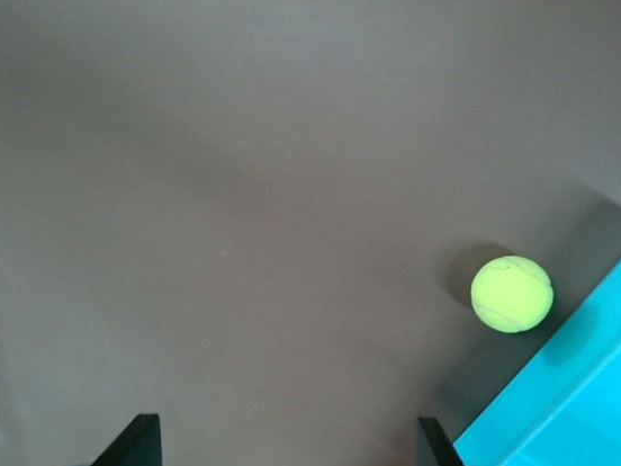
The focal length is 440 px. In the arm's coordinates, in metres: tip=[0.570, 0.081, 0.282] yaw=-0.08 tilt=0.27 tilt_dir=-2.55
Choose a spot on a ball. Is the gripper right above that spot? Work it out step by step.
Ball: pixel (513, 295)
Going straight down, the gripper lands at: (367, 249)
Offset right in the image ≈ 0.129 m
Offset up in the image ≈ -0.023 m
Image right, in the arm's axes = (cos(yaw), sin(yaw)) = (cos(-0.08), sin(-0.08)) = (0.997, -0.080)
Image up, in the arm's axes = (-sin(yaw), cos(yaw)) = (0.080, 0.997)
Move = offset right * image right + offset up * image up = 0.129 * (0.997, -0.080) + (-0.023) * (0.080, 0.997) = (0.127, -0.033) m
Target = tip + move = (0.570, 0.081) + (0.127, -0.033) = (0.697, 0.048) m
Length of the move = sqrt(0.127^2 + (-0.033)^2) = 0.131 m
Lined up (within 0.02 m)? 0.131 >= 0.02, so no
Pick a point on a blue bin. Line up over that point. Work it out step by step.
Blue bin: pixel (610, 390)
Going straight down, the gripper lands at: (367, 249)
Offset right in the image ≈ 0.240 m
Offset up in the image ≈ -0.133 m
Image right, in the arm's axes = (cos(yaw), sin(yaw)) = (cos(-0.08), sin(-0.08)) = (0.997, -0.080)
Image up, in the arm's axes = (-sin(yaw), cos(yaw)) = (0.080, 0.997)
Move = offset right * image right + offset up * image up = 0.240 * (0.997, -0.080) + (-0.133) * (0.080, 0.997) = (0.229, -0.152) m
Target = tip + move = (0.570, 0.081) + (0.229, -0.152) = (0.799, -0.071) m
Length of the move = sqrt(0.229^2 + (-0.152)^2) = 0.275 m
Lined up before the move (within 0.02 m)? 0.275 >= 0.02, so no
